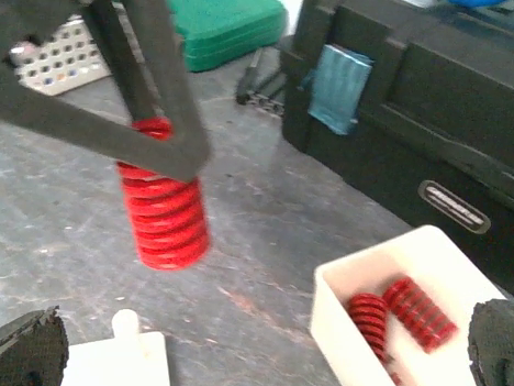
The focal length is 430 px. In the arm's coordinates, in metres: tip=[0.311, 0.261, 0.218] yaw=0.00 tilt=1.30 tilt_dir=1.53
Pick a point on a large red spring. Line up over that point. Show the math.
Large red spring: pixel (416, 311)
Spot straight below the gripper: below the picture
Offset right in the picture ≈ 0.142 m
Offset up in the picture ≈ 0.117 m
Picture right, in the arm's axes = (cos(yaw), sin(yaw)) = (cos(0.00), sin(0.00)) = (1.000, 0.000)
Picture up, in the arm's axes = (-sin(yaw), cos(yaw)) = (0.000, 1.000)
Move = offset right × picture right + offset up × picture up = 0.142 × (1.000, 0.000) + 0.117 × (0.000, 1.000) = (0.142, 0.117) m
Goal = tip + move = (0.311, 0.261) + (0.142, 0.117) = (0.453, 0.378) m
Length of the move = √(0.142² + 0.117²) = 0.184 m
Lined up before the move (within 0.02 m)? 0.184 ≥ 0.02, so no
